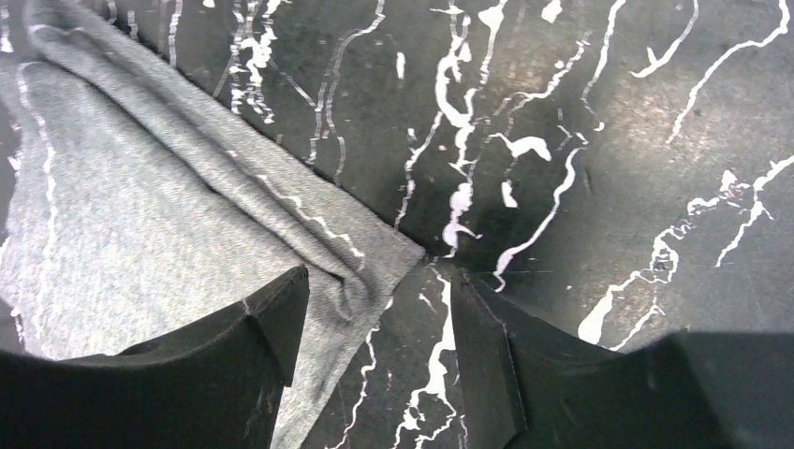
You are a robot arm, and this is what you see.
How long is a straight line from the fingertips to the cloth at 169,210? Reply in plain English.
Roughly 14.4 centimeters.

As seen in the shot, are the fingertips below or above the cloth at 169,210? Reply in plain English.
In the shot, the fingertips are below the cloth at 169,210.

